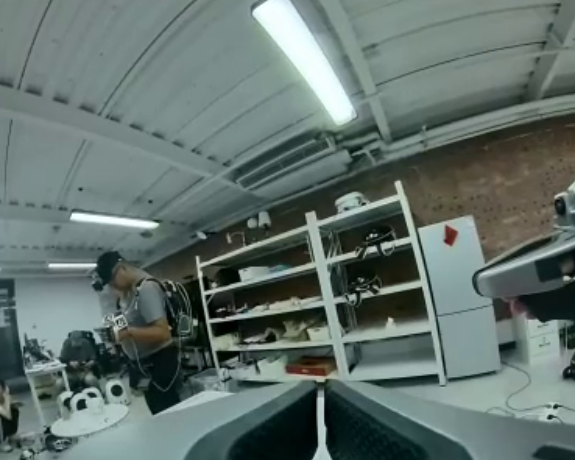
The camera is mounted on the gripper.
<question>Tell me the distance from the camera to the surface at [382, 261]. Use m.</question>
<answer>Around 2.78 meters.</answer>
<question>Can you tell how far the surface at [317, 351] is from the camera? Use m.</question>
<answer>Around 3.02 meters.</answer>
<question>Check: the surface at [382, 231] nearer than 3.3 meters to camera? Write 1 for yes and 0 for no.</question>
<answer>1</answer>
<question>Determine the distance from the surface at [317, 351] to the surface at [382, 231]. Use m.</question>
<answer>Around 1.91 meters.</answer>
<question>which is deeper the surface at [187, 367] or the surface at [426, 223]</question>
<answer>The surface at [187, 367].</answer>
<question>Estimate the distance from the camera to the surface at [307, 128]. Use m.</question>
<answer>Around 2.71 meters.</answer>
<question>Give an estimate of the distance between the surface at [426, 223] and the surface at [382, 261]. Use m.</question>
<answer>Around 0.74 meters.</answer>
<question>depth of the surface at [321, 314]
Use m.</question>
<answer>Around 2.98 meters.</answer>
